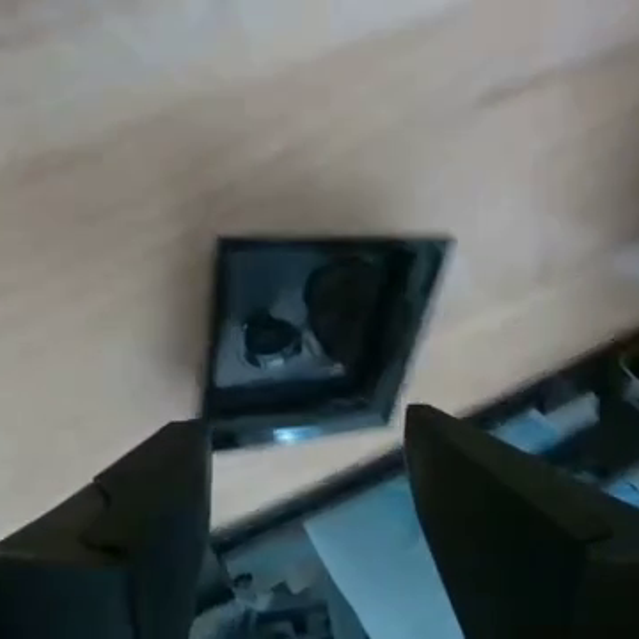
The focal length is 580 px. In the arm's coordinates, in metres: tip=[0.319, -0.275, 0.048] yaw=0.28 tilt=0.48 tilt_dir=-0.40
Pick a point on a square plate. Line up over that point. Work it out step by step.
Square plate: at (325, 334)
Going straight down, the gripper lands at: (226, 308)
Error right in the image ≈ 0.026 m
Error up in the image ≈ -0.013 m
Image right, in the arm's axes = (cos(yaw), sin(yaw)) = (cos(0.28), sin(0.28)) = (0.961, 0.276)
Image up, in the arm's axes = (-sin(yaw), cos(yaw)) = (-0.276, 0.961)
Move = error right × image right + error up × image up = 0.026 × (0.961, 0.276) + (-0.013) × (-0.276, 0.961) = (0.029, -0.005) m
New position = tip + move = (0.319, -0.275) + (0.029, -0.005) = (0.348, -0.280) m
Length of the move = √(0.029² + (-0.005)²) = 0.029 m
Lined up to begin with (within 0.02 m)? 0.029 ≥ 0.02, so no
